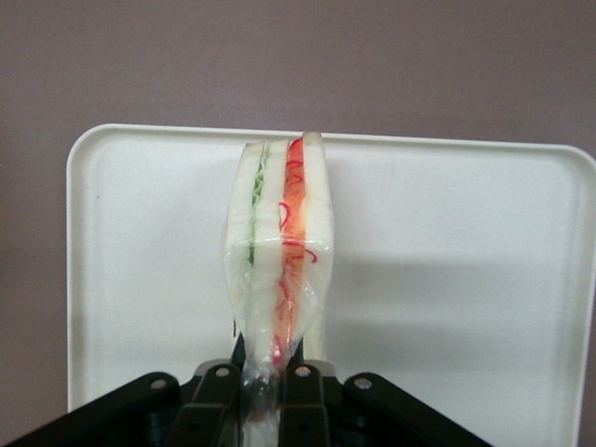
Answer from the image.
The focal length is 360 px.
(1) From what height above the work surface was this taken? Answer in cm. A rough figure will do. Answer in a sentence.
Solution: The lens's height over the work surface is 27 centimetres.
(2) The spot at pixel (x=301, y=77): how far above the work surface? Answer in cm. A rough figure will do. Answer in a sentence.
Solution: Relative to the work surface, the height of the spot at pixel (x=301, y=77) is 0 centimetres.
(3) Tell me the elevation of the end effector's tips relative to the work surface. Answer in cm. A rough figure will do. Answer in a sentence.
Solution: The tool tip's height over the work surface is 11 centimetres.
